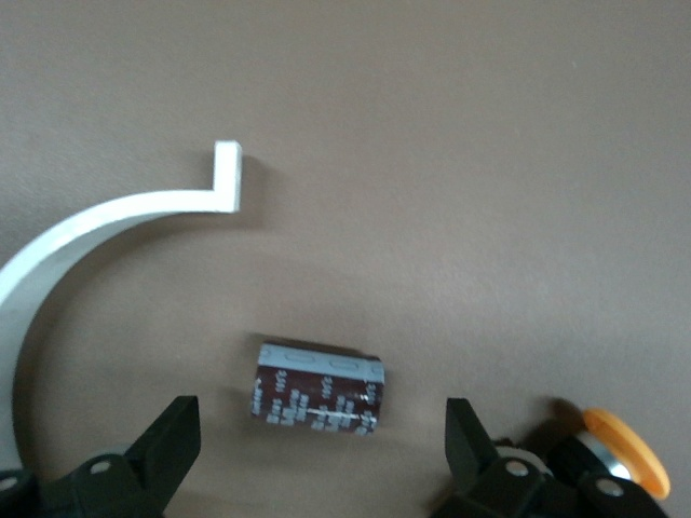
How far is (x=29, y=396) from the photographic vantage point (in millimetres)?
154

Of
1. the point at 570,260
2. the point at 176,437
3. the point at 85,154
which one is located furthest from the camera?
the point at 570,260

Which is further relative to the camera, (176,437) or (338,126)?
(338,126)

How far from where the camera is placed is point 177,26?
16.6cm

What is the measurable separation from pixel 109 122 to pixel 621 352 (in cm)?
23.8

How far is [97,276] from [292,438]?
99 mm

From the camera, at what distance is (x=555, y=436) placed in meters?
0.183

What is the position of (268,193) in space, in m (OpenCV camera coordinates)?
(-0.032, -0.028, 0.168)

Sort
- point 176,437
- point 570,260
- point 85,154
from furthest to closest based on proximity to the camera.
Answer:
point 570,260 → point 85,154 → point 176,437

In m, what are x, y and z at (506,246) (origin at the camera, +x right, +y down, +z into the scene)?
(0.069, -0.007, 0.182)

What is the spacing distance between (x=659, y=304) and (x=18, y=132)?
0.915ft

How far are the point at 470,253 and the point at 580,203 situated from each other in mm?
57

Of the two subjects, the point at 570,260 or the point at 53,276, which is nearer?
the point at 53,276

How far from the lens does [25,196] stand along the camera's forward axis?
0.157 m

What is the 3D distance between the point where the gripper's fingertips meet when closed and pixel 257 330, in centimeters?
4.4

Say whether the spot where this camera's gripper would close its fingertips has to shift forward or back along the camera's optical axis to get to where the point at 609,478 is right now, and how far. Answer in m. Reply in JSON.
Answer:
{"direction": "back", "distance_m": 0.066}

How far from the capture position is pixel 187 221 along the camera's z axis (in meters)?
0.164

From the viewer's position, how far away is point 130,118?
0.534ft

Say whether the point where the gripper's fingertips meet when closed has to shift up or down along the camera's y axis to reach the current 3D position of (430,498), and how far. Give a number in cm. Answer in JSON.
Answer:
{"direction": "down", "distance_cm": 3.7}

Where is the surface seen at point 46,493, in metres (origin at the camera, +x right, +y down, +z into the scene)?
(-0.073, 0.056, 0.101)

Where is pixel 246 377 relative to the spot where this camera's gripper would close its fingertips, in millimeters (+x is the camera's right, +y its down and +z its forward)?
(-30, -17, 3)

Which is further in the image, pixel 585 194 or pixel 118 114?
pixel 585 194

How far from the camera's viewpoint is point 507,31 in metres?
0.185

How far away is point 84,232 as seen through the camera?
13.8 cm

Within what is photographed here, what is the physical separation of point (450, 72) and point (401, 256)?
83 millimetres

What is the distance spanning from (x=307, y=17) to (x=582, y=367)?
0.193 metres

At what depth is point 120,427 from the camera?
0.160 m
